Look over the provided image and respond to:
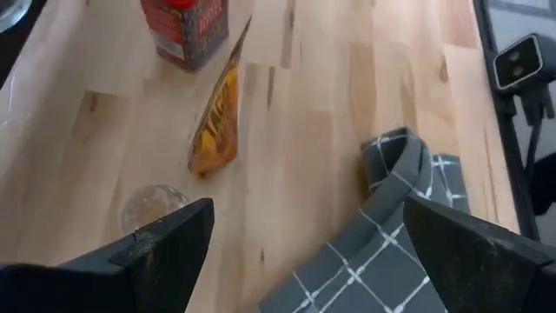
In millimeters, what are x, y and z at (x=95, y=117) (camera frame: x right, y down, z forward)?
(-150, -34, 228)

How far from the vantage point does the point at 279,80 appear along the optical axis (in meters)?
0.270

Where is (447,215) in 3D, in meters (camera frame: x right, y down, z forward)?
(0.049, 0.017, 0.082)

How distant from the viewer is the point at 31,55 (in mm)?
234

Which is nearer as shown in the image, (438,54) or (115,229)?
(115,229)

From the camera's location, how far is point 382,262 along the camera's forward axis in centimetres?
18.3

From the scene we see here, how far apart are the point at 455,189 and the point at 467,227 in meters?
0.198

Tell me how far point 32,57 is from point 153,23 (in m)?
0.113

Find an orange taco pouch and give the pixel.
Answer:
(218, 123)

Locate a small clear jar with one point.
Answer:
(155, 207)

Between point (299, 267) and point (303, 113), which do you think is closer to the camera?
point (299, 267)

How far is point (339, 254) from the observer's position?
7.90 inches

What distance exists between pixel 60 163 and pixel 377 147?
24.5 cm

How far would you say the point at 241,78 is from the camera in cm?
26.4

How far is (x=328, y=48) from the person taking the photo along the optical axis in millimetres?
293

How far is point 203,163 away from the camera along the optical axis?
0.180 meters

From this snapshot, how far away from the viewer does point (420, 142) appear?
0.655 feet

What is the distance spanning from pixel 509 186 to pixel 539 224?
44 millimetres

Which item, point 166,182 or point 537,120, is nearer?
point 166,182
